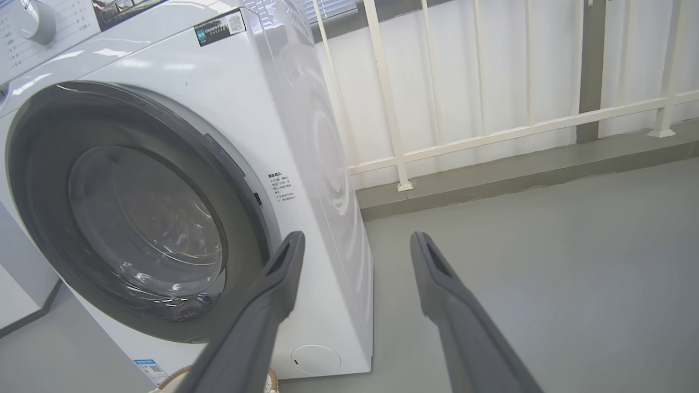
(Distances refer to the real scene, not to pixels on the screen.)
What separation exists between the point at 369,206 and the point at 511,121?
70.1cm

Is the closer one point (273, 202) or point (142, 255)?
point (273, 202)

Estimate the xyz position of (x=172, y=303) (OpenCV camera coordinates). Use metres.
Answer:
(-0.329, 0.201, 0.501)

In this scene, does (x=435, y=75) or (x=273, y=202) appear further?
(x=435, y=75)

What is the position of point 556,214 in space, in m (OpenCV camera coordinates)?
(0.714, 0.062, 0.914)

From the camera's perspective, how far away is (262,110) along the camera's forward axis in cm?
35.8

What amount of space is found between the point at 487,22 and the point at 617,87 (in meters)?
0.569

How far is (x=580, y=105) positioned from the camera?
1.058 m

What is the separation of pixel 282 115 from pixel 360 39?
861 mm

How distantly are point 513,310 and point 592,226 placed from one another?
1.449 feet

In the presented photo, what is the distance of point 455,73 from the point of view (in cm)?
108.1

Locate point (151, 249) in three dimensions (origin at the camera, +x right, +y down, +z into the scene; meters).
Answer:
(-0.397, 0.108, 0.539)

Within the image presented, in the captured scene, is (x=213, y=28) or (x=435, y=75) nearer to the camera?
(x=213, y=28)

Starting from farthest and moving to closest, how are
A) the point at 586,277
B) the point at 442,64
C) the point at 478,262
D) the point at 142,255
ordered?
the point at 442,64 > the point at 478,262 > the point at 586,277 > the point at 142,255

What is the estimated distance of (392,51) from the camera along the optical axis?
1.066m

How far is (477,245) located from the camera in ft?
2.910

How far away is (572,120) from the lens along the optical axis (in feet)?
3.546

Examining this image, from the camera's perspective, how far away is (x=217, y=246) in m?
0.501

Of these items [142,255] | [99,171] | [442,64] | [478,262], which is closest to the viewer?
[99,171]

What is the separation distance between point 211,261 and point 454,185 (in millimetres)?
982

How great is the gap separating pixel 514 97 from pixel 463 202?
1.559 ft

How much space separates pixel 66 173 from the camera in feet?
1.412

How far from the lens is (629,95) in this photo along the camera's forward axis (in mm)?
992
